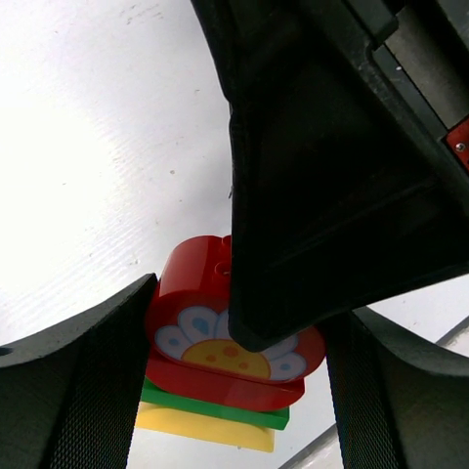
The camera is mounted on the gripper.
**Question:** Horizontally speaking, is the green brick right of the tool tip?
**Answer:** yes

